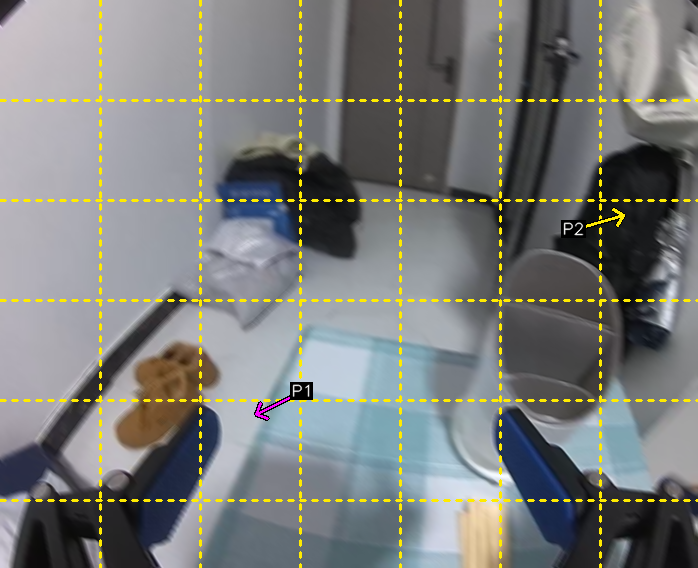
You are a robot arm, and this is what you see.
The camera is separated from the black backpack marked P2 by 347 millimeters.
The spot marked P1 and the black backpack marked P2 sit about 874 millimeters from each other.
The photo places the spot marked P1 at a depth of 741 millimeters.
